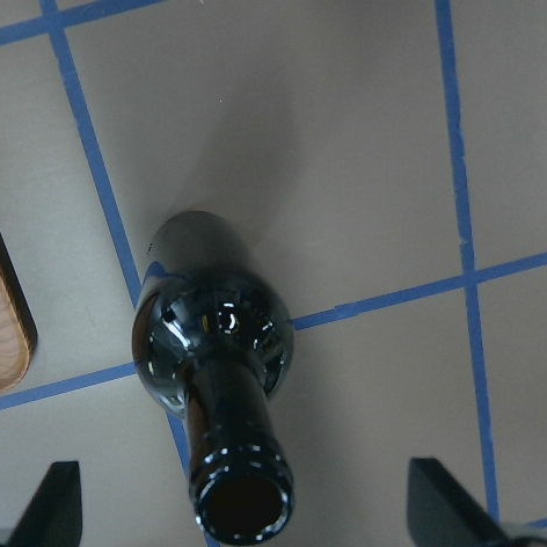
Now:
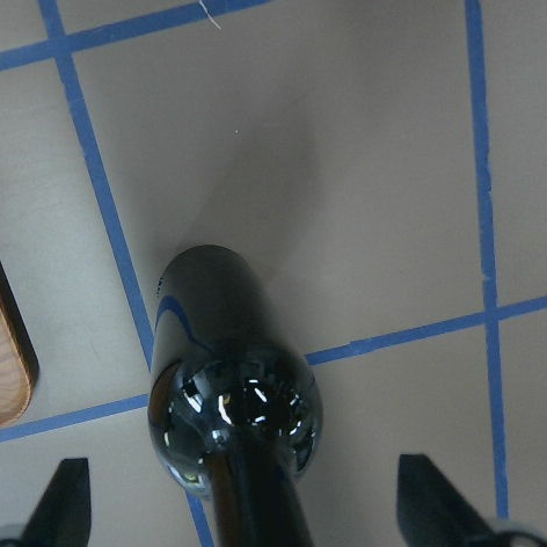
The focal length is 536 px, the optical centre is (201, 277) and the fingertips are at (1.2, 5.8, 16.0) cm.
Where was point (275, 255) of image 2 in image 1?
[259, 221]
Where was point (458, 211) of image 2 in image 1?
[433, 176]
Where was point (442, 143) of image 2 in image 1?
[415, 110]
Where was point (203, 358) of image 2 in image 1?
[180, 287]
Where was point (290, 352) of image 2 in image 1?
[266, 285]
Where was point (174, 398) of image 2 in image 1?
[154, 327]
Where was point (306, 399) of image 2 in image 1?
[279, 329]
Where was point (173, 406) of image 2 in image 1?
[153, 335]
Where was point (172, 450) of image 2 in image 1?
[156, 377]
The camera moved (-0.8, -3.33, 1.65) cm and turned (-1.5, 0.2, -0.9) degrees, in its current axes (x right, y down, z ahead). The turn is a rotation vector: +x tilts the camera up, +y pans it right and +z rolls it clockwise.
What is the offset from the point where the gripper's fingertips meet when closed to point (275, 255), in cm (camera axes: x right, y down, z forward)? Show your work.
Same point in image 1: (259, 221)
Lens distortion: small
With the camera's turn undone = (259, 221) rotated by (1.5, -0.2, 0.9) degrees = (258, 208)
Shift in y = 208 - 255 = -47 px
Pixels from centre = 208 - 277 = -69 px
Depth = (focal length × move down - pixels from centre × move ahead) / shift = (536 × (-3.33) - (-69) × 1.65) / (-47) = (-1784.88 - (-113.85)) / (-47) = -1671.03 / (-47) = 35.6 cm
Right of the camera = (x - centre x) × depth / focal length = (275 - 201) × 35.6 / 536 = 4.9 cm
Down from the camera = (y - centre y) × depth / focal length = (255 - 277) × 35.6 / 536 = -1.5 cm
From the fingertips = (right, down, depth) - fingertips = (4.9, -1.5, 35.6) - (1.2, 5.8, 16.0) = (3.7, -7.3, 19.6) cm
Between the fingers? no
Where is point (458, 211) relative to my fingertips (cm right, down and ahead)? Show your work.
Same point in image 1: (433, 176)
Lens distortion: small
With the camera's turn undone = (433, 176) rotated by (1.5, -0.2, 0.9) degrees = (434, 165)
Shift in y = 165 - 211 = -46 px
Pixels from centre = 165 - 277 = -112 px
Depth = (focal length × move down - pixels from centre × move ahead) / shift = (536 × (-3.33) - (-112) × 1.65) / (-46) = (-1784.88 - (-184.8)) / (-46) = -1600.08 / (-46) = 34.8 cm
Right of the camera = (x - centre x) × depth / focal length = (458 - 201) × 34.8 / 536 = 16.7 cm
Down from the camera = (y - centre y) × depth / focal length = (211 - 277) × 34.8 / 536 = -4.3 cm
From the fingertips = (right, down, depth) - fingertips = (16.7, -4.3, 34.8) - (1.2, 5.8, 16.0) = (15.5, -10.1, 18.8) cm
Between the fingers? no
